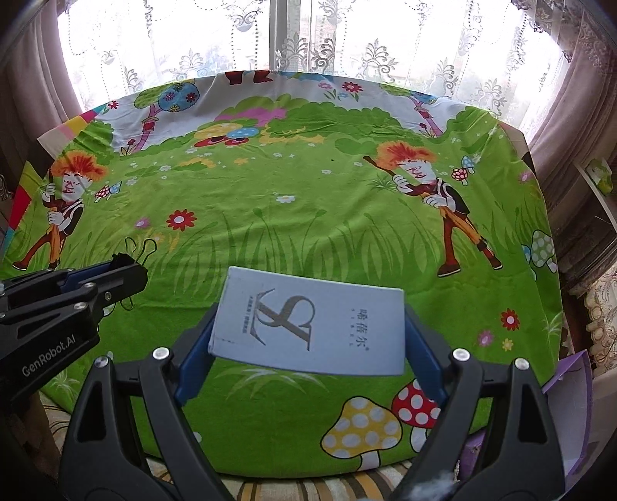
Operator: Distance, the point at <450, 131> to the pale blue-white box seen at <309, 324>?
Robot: approx 458 mm
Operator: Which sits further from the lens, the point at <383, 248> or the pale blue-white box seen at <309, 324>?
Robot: The point at <383, 248> is more distant.
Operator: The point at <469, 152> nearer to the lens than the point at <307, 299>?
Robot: No.
